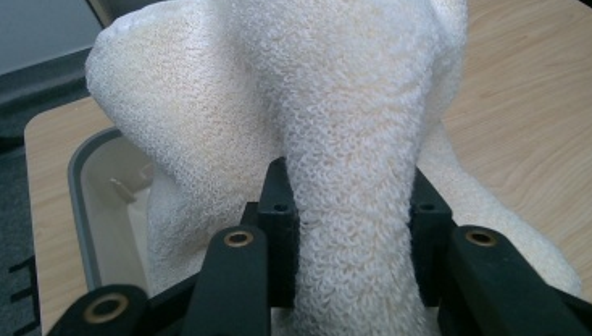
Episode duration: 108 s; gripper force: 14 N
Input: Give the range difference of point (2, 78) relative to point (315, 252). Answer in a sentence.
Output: Point (2, 78) is farther from the camera than point (315, 252) by 1.173 meters.
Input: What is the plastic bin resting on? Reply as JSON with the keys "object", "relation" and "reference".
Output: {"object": "plastic bin", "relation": "on", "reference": "wooden table"}
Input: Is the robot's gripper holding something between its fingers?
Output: Yes, the gripper is holding something between its fingers.
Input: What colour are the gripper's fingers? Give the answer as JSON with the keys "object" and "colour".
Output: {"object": "gripper fingers", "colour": "black"}
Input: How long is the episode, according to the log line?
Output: 108 seconds
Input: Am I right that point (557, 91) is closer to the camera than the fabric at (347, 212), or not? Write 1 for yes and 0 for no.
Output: 0
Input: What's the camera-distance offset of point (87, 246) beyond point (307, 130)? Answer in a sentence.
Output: Measured from the camera, point (87, 246) sits behind point (307, 130) by 0.167 meters.
